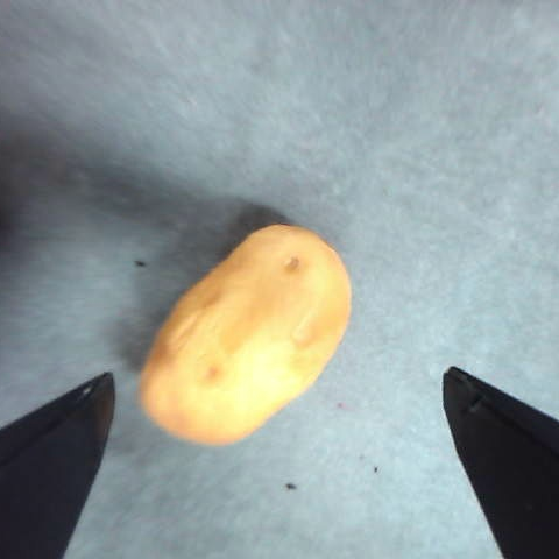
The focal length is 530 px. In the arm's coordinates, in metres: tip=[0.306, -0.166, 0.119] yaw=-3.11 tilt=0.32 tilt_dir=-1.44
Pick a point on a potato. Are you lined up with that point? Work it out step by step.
Potato: pixel (248, 331)
Spot straight below the gripper: (285, 348)
Gap right in the picture ≈ -0.013 m
Gap up in the picture ≈ 0.006 m
Picture right, in the arm's axes = (cos(yaw), sin(yaw)) = (cos(-3.11), sin(-3.11)) = (-1.000, -0.032)
Picture up, in the arm's axes = (-sin(yaw), cos(yaw)) = (0.032, -1.000)
Move = gap right × picture right + gap up × picture up = -0.013 × (-1.000, -0.032) + 0.006 × (0.032, -1.000) = (0.013, -0.006) m
Target = tip + move = (0.306, -0.166) + (0.013, -0.006) = (0.319, -0.172) m
Length of the move = √(0.013² + (-0.006)²) = 0.014 m
Lined up (within 0.02 m)? 0.014 < 0.02, so yes
